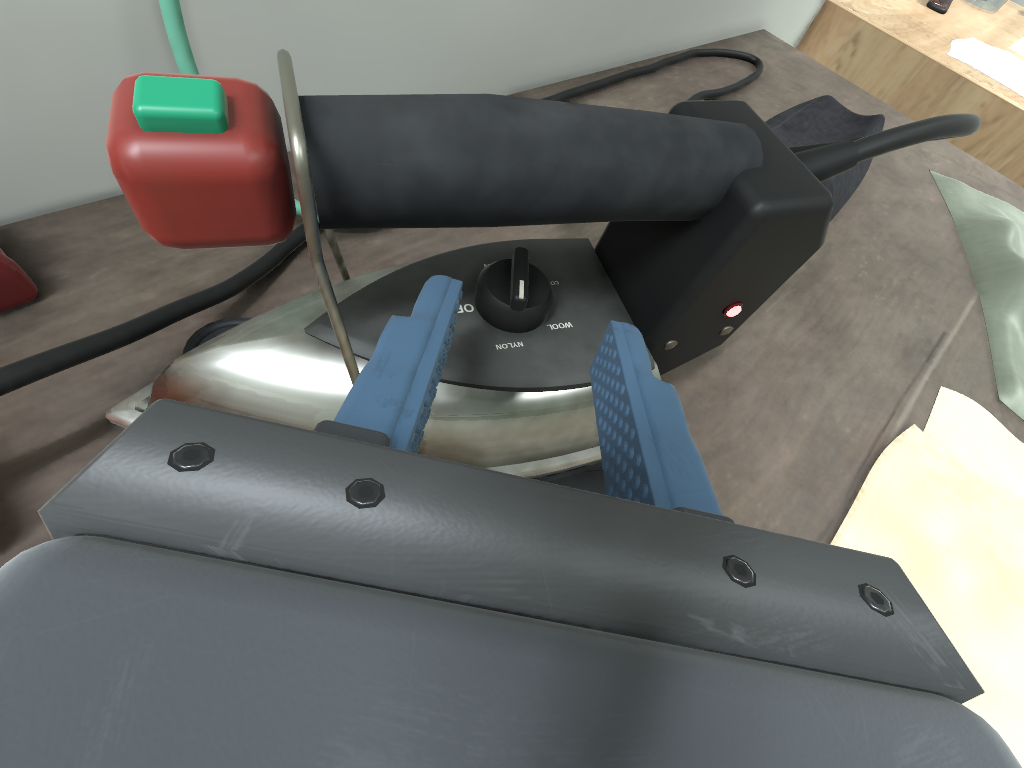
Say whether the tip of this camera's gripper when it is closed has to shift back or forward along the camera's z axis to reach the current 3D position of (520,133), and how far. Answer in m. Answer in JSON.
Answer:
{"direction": "back", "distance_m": 0.029}

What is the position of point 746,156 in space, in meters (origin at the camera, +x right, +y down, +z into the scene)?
(0.075, -0.073, 0.153)

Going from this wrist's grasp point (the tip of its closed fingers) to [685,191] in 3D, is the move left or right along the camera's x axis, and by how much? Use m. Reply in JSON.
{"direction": "right", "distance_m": 0.049}

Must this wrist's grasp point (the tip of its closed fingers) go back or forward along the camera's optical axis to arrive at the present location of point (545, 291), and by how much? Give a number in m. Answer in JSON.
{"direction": "forward", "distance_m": 0.037}

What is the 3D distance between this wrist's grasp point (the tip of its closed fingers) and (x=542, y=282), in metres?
0.04

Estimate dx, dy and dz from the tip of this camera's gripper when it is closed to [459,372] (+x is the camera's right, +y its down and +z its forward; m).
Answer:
(-0.025, 0.014, 0.024)

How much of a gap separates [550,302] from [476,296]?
0.096 feet

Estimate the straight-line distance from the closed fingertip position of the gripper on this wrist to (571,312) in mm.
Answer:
56

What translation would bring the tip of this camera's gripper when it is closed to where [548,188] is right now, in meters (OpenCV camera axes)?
(0.004, -0.036, -0.021)

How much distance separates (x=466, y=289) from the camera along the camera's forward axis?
0.20 meters

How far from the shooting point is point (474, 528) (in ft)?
0.19

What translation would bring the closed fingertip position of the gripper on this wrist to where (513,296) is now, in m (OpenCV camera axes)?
(-0.005, -0.014, 0.023)

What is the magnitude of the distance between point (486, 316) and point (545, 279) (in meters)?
0.03

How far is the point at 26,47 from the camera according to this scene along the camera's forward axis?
20.8cm

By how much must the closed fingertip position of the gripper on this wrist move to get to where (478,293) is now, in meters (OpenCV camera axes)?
(-0.019, -0.017, 0.034)

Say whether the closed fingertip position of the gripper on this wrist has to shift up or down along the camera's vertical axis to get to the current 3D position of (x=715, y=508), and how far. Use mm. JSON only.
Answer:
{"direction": "down", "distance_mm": 42}

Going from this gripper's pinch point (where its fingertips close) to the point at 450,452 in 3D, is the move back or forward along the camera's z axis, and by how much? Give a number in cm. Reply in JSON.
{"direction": "forward", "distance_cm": 3.8}

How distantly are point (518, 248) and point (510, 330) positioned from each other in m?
0.03

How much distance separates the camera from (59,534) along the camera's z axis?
5.0 centimetres

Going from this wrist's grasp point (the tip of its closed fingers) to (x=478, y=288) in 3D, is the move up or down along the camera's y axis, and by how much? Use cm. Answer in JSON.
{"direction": "up", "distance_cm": 1.9}
